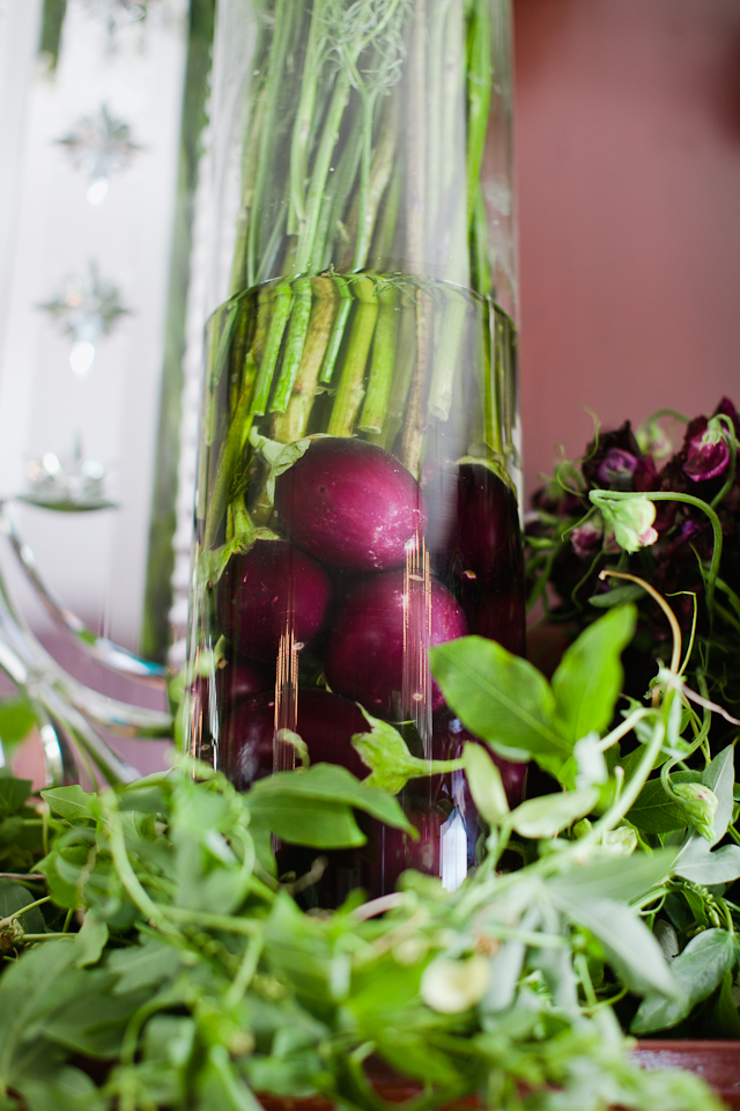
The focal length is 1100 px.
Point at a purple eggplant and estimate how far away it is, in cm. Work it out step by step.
Location: (350, 505)
Edges: (279, 477), (423, 534)
Apparent size = sqrt((423 - 279)^2 + (534 - 477)^2) = 155 px
Physical size ≈ 6.7 cm
Distance from the camera = focal length * physical size / apparent size = 1100 * 6.7 / 155 = 47.5 cm
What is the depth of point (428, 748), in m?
0.47
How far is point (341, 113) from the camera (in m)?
0.54
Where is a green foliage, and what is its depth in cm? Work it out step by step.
Location: (593, 674)
Edges: (569, 737), (621, 605)
Apparent size = sqrt((621 - 569)^2 + (737 - 605)^2) = 142 px
Physical size ≈ 4.6 cm
Distance from the camera = focal length * physical size / apparent size = 1100 * 4.6 / 142 = 35.6 cm
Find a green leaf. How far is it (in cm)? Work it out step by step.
Location: (331, 792)
Edges: (260, 779), (400, 807)
Apparent size = sqrt((400 - 260)^2 + (807 - 779)^2) = 143 px
Physical size ≈ 4.8 cm
Distance from the camera = focal length * physical size / apparent size = 1100 * 4.8 / 143 = 36.9 cm
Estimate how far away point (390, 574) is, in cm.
47.7
